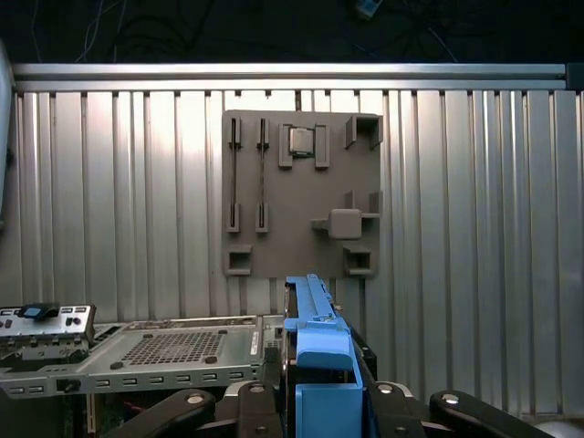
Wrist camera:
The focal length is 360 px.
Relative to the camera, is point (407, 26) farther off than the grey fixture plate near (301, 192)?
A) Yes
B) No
A) Yes
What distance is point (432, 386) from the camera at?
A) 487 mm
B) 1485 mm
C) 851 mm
A) 487 mm
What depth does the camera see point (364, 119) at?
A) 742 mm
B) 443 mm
B) 443 mm
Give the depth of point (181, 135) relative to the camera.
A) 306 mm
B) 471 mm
B) 471 mm
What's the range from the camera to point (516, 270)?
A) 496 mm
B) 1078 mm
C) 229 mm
A) 496 mm
